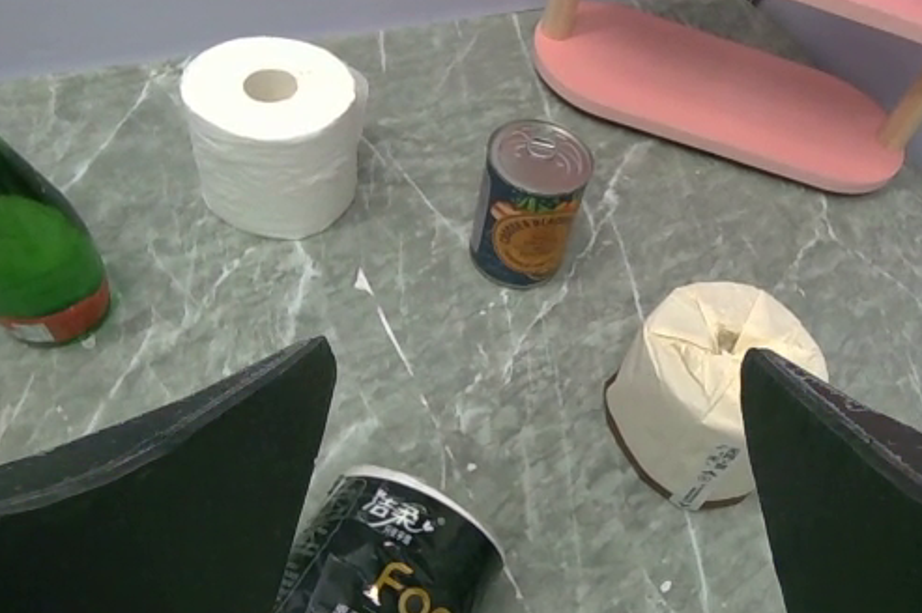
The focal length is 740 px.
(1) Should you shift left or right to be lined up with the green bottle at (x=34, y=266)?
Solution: The green bottle at (x=34, y=266) lies to the gripper's left.
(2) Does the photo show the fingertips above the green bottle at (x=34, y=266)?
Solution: No.
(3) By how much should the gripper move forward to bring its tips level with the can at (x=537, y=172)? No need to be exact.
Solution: Depth-wise, along the approach, the can at (x=537, y=172) lies in front of the fingers by 29 centimeters.
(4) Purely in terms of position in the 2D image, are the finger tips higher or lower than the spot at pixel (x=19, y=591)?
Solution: In the 2D image, the finger tips appear higher than the spot at pixel (x=19, y=591).
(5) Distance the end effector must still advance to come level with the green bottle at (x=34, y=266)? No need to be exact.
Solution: The approach-axis offset between the TCP and the green bottle at (x=34, y=266) is 17 centimeters.
